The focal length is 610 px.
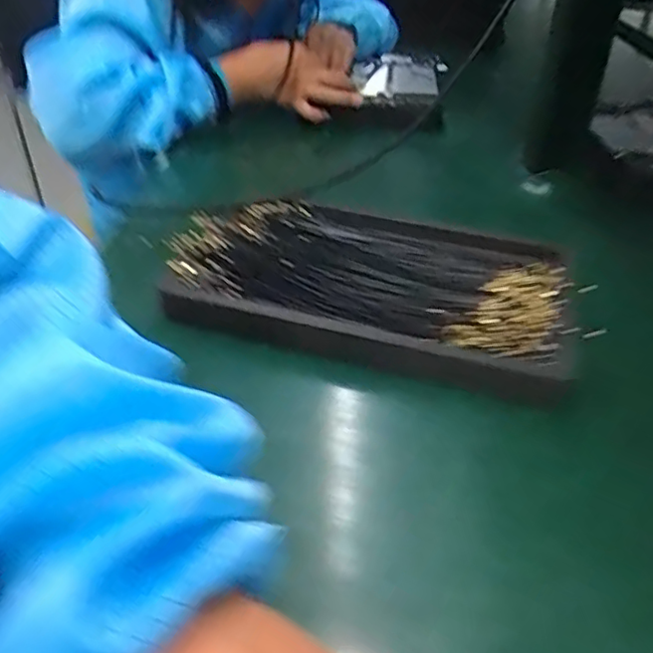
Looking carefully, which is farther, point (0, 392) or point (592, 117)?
point (592, 117)

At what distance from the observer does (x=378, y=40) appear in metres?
0.838

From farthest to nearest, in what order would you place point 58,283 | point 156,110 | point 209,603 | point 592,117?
point 592,117 > point 156,110 > point 58,283 > point 209,603

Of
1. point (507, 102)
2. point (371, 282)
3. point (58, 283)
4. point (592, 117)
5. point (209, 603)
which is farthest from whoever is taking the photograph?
point (507, 102)

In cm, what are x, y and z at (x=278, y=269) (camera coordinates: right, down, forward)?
(-3.2, -3.8, 40.3)

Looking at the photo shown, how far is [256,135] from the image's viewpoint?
26.49 inches

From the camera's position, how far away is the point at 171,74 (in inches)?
24.14

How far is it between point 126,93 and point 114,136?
45 mm

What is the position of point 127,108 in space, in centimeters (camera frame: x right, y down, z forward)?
(-20.0, -22.0, 61.5)

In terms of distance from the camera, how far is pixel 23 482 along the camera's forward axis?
0.190 metres

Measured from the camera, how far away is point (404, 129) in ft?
2.098

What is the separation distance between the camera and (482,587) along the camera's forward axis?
0.818m

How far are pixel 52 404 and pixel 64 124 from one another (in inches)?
21.13

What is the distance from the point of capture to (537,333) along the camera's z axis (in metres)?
0.356

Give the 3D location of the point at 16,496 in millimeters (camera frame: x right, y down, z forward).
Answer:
(-96, 53, 188)

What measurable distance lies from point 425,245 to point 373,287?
0.217ft

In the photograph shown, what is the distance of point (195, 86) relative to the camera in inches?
24.46

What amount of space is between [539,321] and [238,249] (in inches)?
7.85

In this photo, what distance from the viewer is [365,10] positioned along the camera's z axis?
843 mm

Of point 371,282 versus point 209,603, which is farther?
point 371,282

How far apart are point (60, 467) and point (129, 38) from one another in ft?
1.912

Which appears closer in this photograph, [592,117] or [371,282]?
[371,282]

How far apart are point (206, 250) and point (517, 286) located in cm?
20.4
